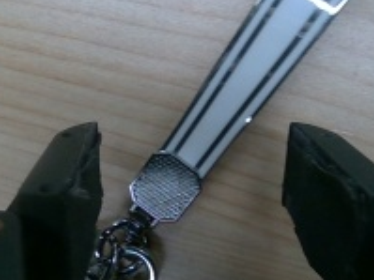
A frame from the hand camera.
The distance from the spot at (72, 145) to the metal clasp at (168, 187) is 38 mm.
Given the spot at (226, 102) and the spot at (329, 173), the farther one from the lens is the spot at (226, 102).
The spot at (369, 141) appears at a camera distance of 116 mm.
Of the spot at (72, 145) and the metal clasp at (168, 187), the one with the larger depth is the metal clasp at (168, 187).
